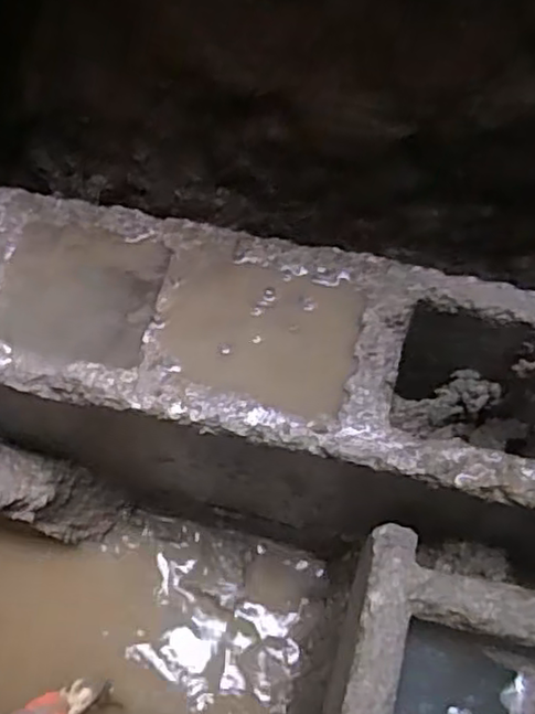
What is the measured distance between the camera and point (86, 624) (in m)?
0.59

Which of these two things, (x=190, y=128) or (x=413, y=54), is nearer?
(x=413, y=54)

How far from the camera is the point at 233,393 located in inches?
14.83

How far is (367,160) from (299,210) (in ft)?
0.19

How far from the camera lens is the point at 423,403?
44.1 centimetres

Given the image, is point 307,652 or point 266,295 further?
point 307,652

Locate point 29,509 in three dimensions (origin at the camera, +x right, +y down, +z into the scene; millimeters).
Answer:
(-172, 110, 522)

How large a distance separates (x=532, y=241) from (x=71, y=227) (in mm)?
277

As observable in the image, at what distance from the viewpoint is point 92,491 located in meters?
0.57

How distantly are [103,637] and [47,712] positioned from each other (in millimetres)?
106

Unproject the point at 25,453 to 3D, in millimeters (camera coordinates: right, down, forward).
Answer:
(-176, 70, 529)

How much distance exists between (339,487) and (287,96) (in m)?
0.22

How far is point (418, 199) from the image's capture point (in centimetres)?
45.6

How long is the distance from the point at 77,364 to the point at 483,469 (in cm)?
21.4

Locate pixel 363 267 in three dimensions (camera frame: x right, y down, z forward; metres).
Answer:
(0.052, -0.048, 0.404)

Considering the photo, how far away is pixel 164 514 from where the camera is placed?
601mm

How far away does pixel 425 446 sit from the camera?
36.2 centimetres

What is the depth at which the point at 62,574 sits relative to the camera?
59.8 centimetres

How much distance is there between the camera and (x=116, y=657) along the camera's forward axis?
1.890 feet

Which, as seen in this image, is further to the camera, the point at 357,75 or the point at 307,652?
the point at 307,652

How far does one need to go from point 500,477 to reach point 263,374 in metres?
0.13

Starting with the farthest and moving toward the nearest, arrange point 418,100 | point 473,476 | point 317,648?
point 317,648, point 418,100, point 473,476

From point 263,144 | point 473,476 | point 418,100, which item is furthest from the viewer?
point 263,144
